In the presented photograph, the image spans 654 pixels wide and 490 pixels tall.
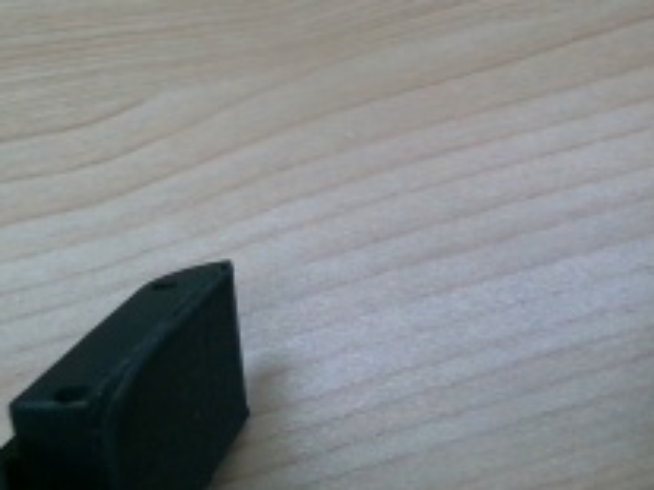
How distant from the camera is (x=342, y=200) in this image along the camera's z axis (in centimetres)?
12.1

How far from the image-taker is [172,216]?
12.5 cm

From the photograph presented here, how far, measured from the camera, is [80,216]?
127 millimetres

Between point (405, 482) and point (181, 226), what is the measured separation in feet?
0.19

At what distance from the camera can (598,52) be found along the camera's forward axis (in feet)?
0.43

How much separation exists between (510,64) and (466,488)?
82 millimetres

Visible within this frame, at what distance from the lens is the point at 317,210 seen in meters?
0.12

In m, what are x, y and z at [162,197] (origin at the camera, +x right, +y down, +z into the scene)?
(-0.028, -0.008, 0.127)

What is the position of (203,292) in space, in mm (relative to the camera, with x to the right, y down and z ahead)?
(-14, 6, 82)

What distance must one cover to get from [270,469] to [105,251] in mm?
48

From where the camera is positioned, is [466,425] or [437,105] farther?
[437,105]

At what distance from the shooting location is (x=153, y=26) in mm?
150

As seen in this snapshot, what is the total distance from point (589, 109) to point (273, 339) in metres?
0.07

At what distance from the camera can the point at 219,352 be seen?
0.09m

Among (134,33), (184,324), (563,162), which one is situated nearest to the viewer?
(184,324)

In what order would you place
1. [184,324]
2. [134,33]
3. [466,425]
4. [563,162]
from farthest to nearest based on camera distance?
[134,33]
[563,162]
[466,425]
[184,324]

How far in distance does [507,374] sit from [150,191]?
0.07m

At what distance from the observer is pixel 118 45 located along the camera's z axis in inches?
5.83

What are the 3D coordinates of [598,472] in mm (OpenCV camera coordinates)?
(38, 32, 92)

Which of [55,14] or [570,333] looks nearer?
[570,333]

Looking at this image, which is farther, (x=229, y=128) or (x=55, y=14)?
(x=55, y=14)

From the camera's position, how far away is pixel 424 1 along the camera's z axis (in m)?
0.14
